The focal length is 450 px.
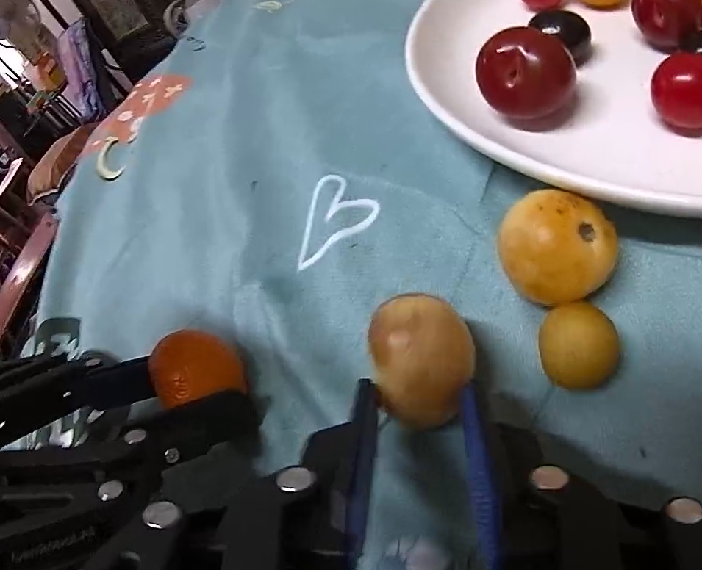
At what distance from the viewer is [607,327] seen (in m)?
0.11

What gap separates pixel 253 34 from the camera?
0.38m

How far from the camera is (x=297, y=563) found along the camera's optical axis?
2.59 inches

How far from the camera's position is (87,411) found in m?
0.21

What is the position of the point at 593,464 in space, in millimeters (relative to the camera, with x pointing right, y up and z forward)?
(69, -54, 111)

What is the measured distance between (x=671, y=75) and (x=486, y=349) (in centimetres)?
12.7

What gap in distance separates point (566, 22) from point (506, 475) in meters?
0.20

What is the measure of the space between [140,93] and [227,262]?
342 millimetres

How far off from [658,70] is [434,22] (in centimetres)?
12.6

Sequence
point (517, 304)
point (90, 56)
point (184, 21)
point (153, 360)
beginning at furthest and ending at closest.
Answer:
point (90, 56) → point (184, 21) → point (153, 360) → point (517, 304)

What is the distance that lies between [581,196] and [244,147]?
0.712ft

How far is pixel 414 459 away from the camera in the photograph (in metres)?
0.14

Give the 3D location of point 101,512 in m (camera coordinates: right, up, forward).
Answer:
(-0.064, -0.055, 0.089)

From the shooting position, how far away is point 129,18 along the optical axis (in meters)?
1.34

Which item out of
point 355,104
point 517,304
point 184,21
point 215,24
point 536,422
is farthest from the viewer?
point 184,21

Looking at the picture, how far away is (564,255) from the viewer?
0.12m

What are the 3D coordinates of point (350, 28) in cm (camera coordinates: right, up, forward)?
(-0.7, 19.1, 30.1)

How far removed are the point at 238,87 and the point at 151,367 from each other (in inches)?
9.67

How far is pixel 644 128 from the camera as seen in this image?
14.9cm

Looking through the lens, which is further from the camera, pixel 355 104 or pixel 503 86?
pixel 355 104

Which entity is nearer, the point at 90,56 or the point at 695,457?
the point at 695,457

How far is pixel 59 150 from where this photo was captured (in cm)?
157.8

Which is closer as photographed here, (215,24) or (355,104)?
(355,104)
